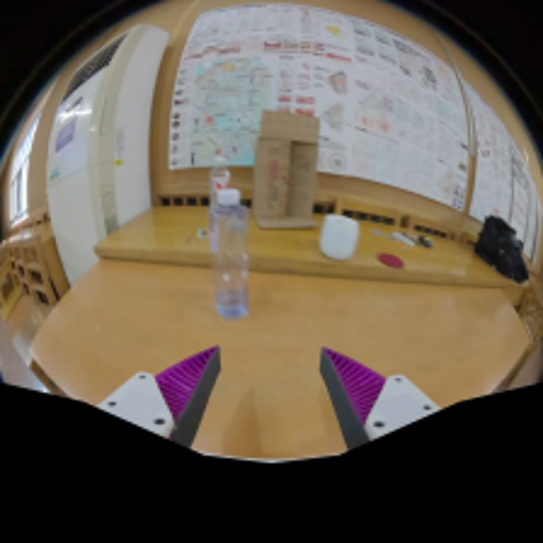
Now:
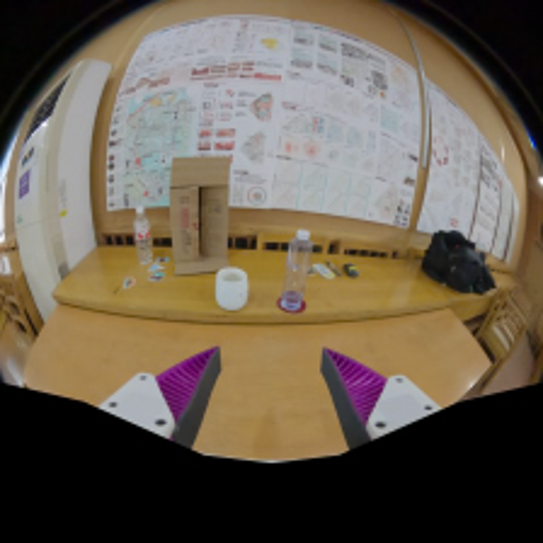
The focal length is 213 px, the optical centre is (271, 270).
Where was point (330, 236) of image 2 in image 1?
[401, 211]
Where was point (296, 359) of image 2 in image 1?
[406, 312]
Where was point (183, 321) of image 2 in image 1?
[278, 272]
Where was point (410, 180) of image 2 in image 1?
[463, 166]
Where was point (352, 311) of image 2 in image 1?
[439, 273]
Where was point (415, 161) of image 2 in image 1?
[465, 149]
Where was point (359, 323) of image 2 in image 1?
[443, 287]
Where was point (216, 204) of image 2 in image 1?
[305, 162]
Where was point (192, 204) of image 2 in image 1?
[283, 157]
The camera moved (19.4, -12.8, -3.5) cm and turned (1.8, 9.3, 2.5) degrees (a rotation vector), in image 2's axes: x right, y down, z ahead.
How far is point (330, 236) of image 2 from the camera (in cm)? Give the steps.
Same point in image 1: (401, 211)
Lens distortion: too large to triangulate
Depth ≈ 103.5 cm
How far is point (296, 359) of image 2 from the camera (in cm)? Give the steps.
Same point in image 1: (406, 312)
Lens distortion: too large to triangulate
Depth ≈ 51.8 cm
